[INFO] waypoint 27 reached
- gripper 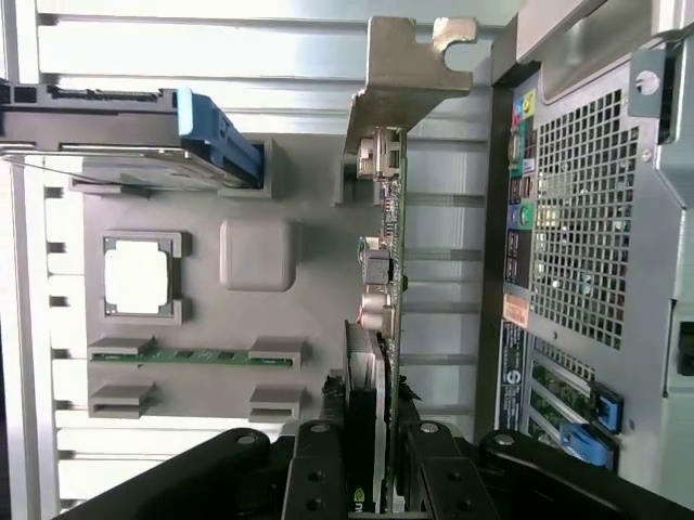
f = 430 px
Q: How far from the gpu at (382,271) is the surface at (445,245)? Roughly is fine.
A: 187 mm
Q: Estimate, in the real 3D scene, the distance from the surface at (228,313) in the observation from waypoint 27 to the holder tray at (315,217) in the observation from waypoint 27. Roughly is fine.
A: 93 mm
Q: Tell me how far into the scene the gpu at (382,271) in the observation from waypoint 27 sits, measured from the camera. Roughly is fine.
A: 135 mm
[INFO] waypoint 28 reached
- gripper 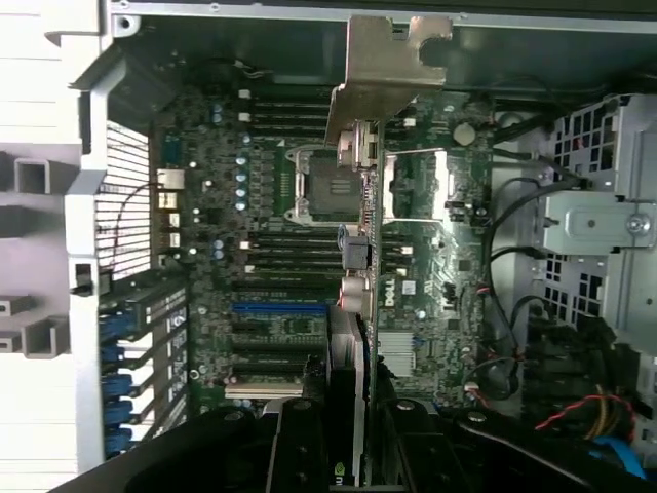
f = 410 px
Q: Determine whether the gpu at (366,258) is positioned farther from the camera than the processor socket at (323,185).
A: No
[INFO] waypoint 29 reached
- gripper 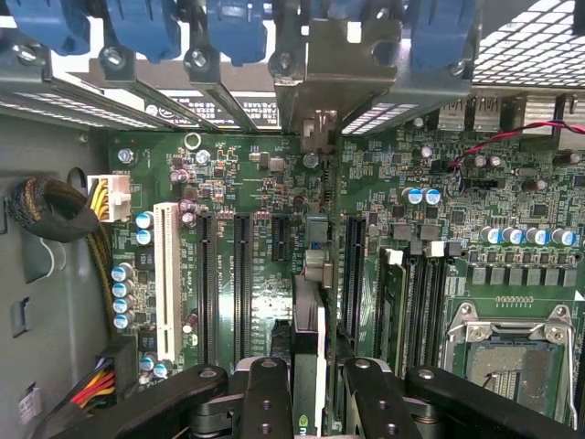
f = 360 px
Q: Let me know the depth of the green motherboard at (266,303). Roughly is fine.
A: 205 mm
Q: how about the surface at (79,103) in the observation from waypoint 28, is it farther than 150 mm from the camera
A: Yes
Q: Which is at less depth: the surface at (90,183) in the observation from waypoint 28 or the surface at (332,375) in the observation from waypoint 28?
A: The surface at (332,375) in the observation from waypoint 28
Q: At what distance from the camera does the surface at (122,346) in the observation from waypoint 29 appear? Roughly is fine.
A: 197 mm
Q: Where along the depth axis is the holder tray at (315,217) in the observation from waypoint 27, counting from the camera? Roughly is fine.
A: 303 mm
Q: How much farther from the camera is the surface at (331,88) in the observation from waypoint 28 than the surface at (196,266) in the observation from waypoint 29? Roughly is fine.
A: 167 mm
